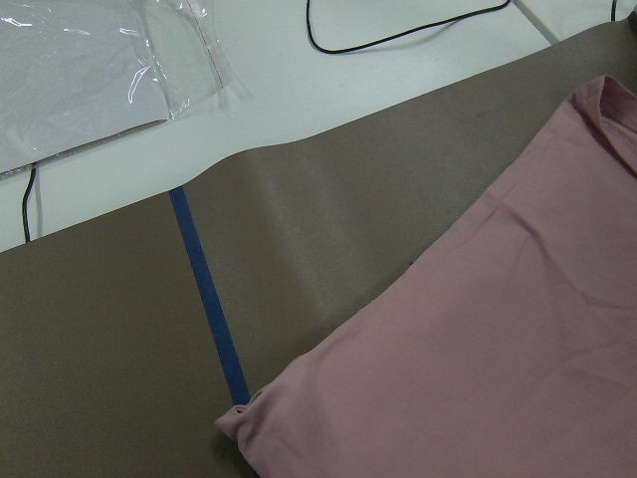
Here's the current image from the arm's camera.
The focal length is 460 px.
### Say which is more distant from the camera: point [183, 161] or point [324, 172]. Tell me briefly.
Point [183, 161].

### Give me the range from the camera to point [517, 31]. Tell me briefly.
It's roughly 0.505 m from the lens.

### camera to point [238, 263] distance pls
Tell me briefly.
About 0.290 m from the camera.

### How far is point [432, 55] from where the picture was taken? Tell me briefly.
About 0.498 m.

